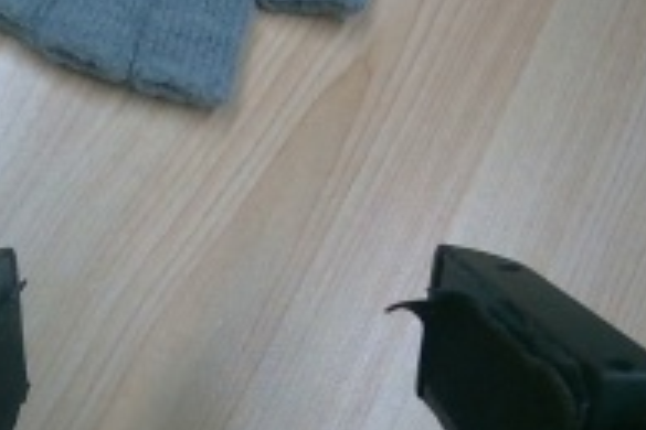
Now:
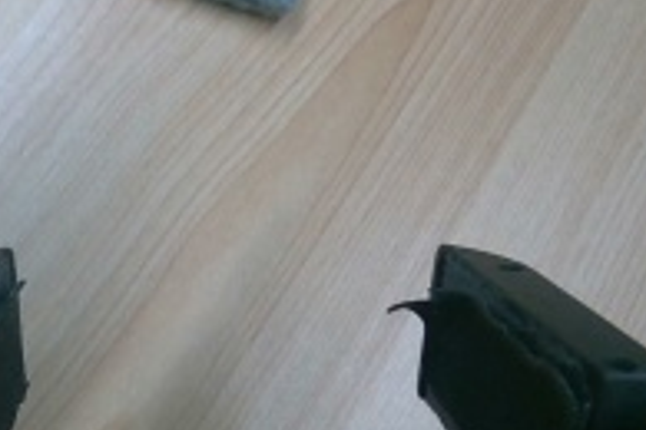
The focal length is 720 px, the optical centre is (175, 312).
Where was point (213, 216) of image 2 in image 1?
[161, 326]
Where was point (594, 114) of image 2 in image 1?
[543, 178]
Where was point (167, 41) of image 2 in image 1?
[101, 141]
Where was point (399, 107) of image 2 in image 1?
[344, 190]
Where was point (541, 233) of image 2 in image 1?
hidden
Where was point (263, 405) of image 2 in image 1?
out of view
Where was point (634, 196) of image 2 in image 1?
[588, 262]
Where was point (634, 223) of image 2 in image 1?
[590, 290]
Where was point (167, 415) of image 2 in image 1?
out of view
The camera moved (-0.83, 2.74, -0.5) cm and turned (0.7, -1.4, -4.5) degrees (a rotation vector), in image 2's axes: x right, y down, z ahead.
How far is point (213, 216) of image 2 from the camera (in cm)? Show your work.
Match in image 1: (161, 326)
Lens distortion: small
Without the rotation = (161, 326) rotated by (-0.7, 1.4, 4.5) degrees = (177, 334)
Disparity in y = 334 - 216 = 118 px
Pixels from centre = 334 - 312 = 22 px
Depth = (focal length * move down - pixels from centre * move ahead) / disparity = (720 * 2.74 - 22 * (-0.5)) / 118 = (1972.8 - (-11)) / 118 = 1983.8 / 118 = 16.8 cm
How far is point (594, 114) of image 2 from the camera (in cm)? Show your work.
Match in image 1: (543, 178)
Lens distortion: small
Without the rotation = (543, 178) rotated by (-0.7, 1.4, 4.5) degrees = (574, 216)
Disparity in y = 216 - 114 = 102 px
Pixels from centre = 216 - 312 = -96 px
Depth = (focal length * move down - pixels from centre * move ahead) / disparity = (720 * 2.74 - (-96) * (-0.5)) / 102 = (1972.8 - 48) / 102 = 1924.8 / 102 = 18.9 cm
